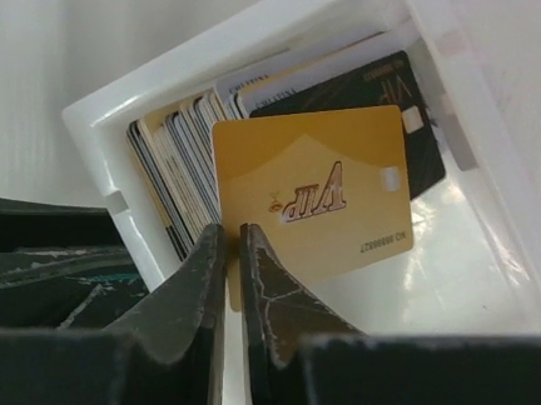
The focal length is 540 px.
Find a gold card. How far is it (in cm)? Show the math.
Pixel: (308, 165)
Opposite edges: (305, 114), (322, 279)
Span in the image = √((322 - 305)² + (279 - 114)²) = 166 px
Physical span ≈ 4.9 cm
Distance = focal length · physical span / span in the image = 540 · 4.9 / 166 = 15.9 cm
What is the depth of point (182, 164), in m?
0.177
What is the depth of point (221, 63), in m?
0.167
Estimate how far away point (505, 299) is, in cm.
22.9
